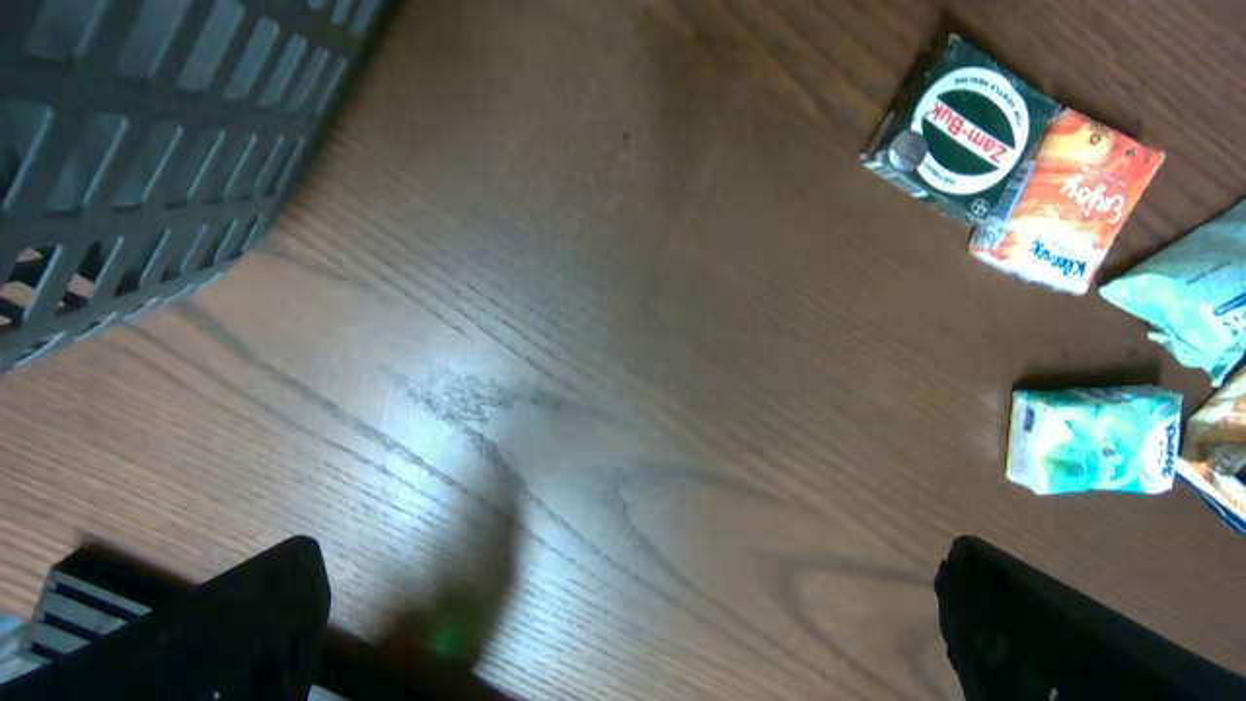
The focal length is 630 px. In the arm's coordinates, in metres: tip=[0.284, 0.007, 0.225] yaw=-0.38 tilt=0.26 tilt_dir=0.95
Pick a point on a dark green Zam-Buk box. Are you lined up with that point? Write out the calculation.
Dark green Zam-Buk box: at (962, 127)
Where the gripper would land: (597, 325)
Offset right in the picture ≈ 0.167 m
Offset up in the picture ≈ 0.097 m
Picture right, in the arm's axes = (cos(yaw), sin(yaw)) = (cos(-0.38), sin(-0.38)) = (0.929, -0.371)
Picture up, in the arm's axes = (-sin(yaw), cos(yaw)) = (0.371, 0.929)
Move = offset right × picture right + offset up × picture up = 0.167 × (0.929, -0.371) + 0.097 × (0.371, 0.929) = (0.191, 0.028) m
Target = tip + move = (0.284, 0.007) + (0.191, 0.028) = (0.475, 0.035) m
Length of the move = √(0.191² + 0.028²) = 0.193 m
Lined up (within 0.02 m)? 0.193 ≥ 0.02, so no
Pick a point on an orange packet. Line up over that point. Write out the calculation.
Orange packet: at (1044, 236)
Where the gripper would land: (597, 325)
Offset right in the picture ≈ 0.209 m
Offset up in the picture ≈ 0.048 m
Picture right, in the arm's axes = (cos(yaw), sin(yaw)) = (cos(-0.38), sin(-0.38)) = (0.929, -0.371)
Picture up, in the arm's axes = (-sin(yaw), cos(yaw)) = (0.371, 0.929)
Move = offset right × picture right + offset up × picture up = 0.209 × (0.929, -0.371) + 0.048 × (0.371, 0.929) = (0.212, -0.033) m
Target = tip + move = (0.284, 0.007) + (0.212, -0.033) = (0.496, -0.026) m
Length of the move = √(0.212² + (-0.033)²) = 0.215 m
Lined up before moving (within 0.02 m)? 0.215 ≥ 0.02, so no
